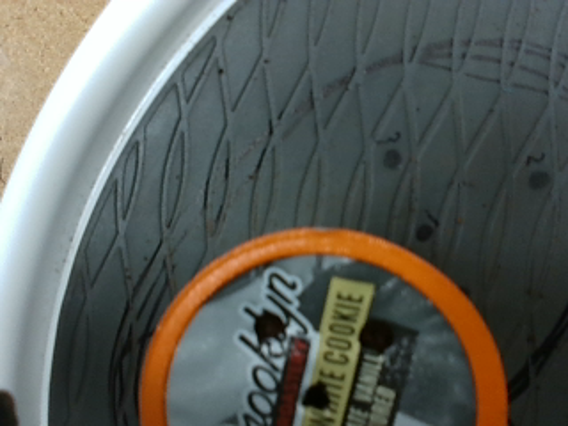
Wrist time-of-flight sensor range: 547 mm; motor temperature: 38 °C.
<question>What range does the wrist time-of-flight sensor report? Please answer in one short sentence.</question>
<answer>The wrist time-of-flight sensor reports a range of 547 mm.</answer>
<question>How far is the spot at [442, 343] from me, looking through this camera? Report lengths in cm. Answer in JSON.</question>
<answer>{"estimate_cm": 7.5}</answer>
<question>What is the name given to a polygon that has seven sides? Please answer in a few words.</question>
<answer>A heptagon</answer>
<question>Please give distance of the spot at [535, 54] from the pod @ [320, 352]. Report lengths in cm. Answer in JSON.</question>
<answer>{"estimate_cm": 7.7}</answer>
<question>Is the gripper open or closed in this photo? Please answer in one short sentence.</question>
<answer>It cannot be determined from this photo whether the gripper is open or closed.</answer>
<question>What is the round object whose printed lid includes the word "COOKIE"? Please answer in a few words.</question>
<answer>A coffee pod</answer>
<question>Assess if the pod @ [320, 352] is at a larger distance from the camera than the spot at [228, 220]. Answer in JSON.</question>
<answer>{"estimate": false}</answer>
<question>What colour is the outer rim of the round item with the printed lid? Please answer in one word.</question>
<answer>Orange</answer>
